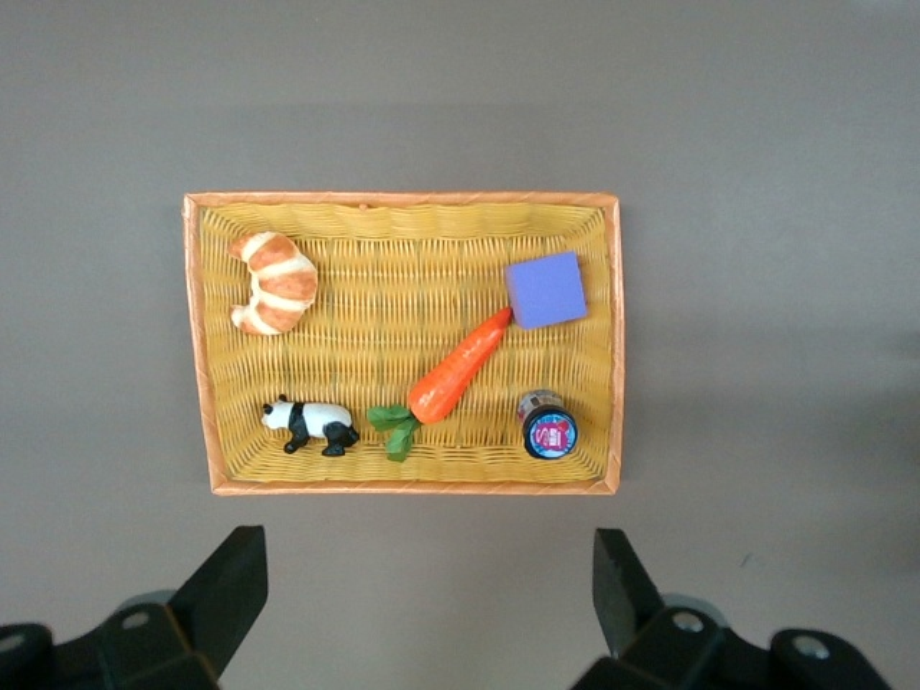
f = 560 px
Query: Work out how much the end effector should move sideways and vertically to point at the basket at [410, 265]. Measure in metres. Just the number. Count left and down as positive.
Result: [0.045, -0.114]
Query: Determine the axial distance between the fingertips and the basket. Measure in metres. Just the number.
Result: 0.414
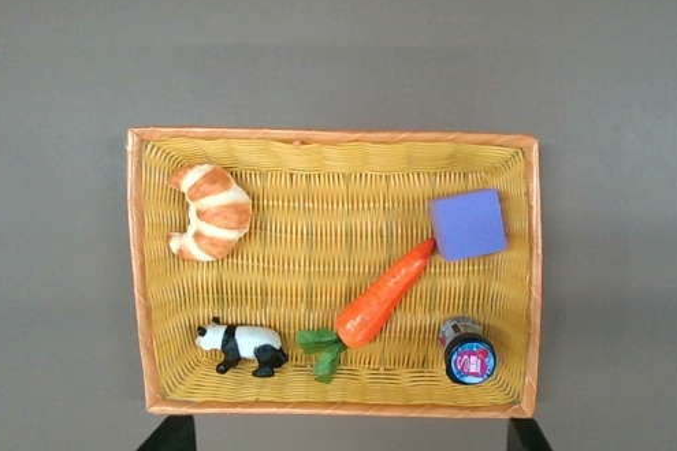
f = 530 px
Query: Work out how much the end effector should move sideways and vertically to point at the basket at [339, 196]. Measure in metres. Just the number. Positive means left and down.
Result: [0.038, -0.083]
Query: Determine the axial distance between the fingertips and the basket. Measure in metres. Just the number.
Result: 0.415
